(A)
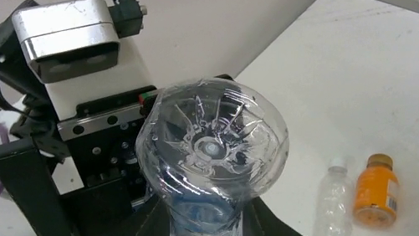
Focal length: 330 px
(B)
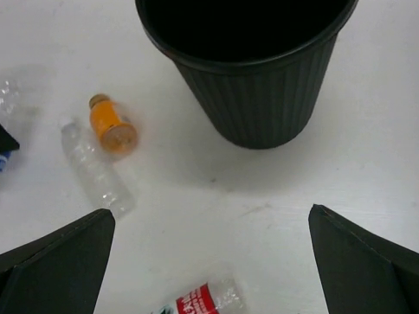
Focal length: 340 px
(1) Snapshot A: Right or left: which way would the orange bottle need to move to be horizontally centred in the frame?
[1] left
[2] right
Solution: [1]
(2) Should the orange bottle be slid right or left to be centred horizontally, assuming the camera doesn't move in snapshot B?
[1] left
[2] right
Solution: [2]
